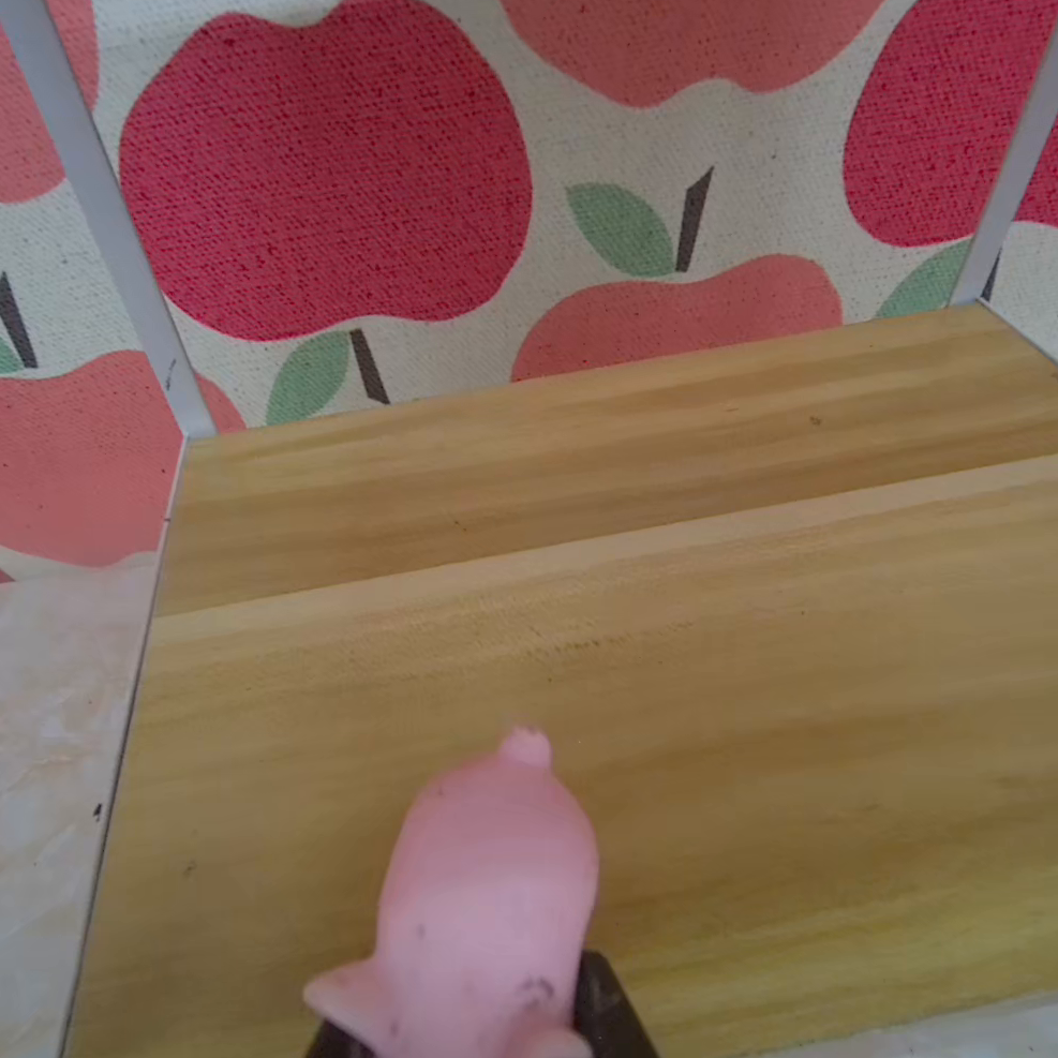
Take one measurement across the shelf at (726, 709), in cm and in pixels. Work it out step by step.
True size ≈ 19.2 cm
Edges: (653, 362), (797, 1044)
Apparent size = √((797 - 653)² + (1044 - 362)²) = 697 px
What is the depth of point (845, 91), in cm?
32.8
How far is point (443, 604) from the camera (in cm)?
19.2
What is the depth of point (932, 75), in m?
0.326
